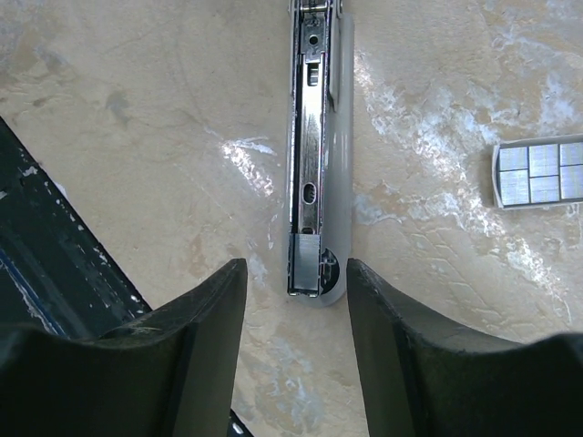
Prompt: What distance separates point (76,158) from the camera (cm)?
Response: About 22.8 centimetres.

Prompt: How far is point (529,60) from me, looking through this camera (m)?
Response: Approximately 0.167 metres.

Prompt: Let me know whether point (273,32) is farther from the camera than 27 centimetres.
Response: Nope.

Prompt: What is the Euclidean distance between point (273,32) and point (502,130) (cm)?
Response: 12.9 centimetres

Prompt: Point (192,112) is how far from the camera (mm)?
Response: Point (192,112) sits about 208 millimetres away.

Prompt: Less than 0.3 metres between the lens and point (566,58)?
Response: Yep.

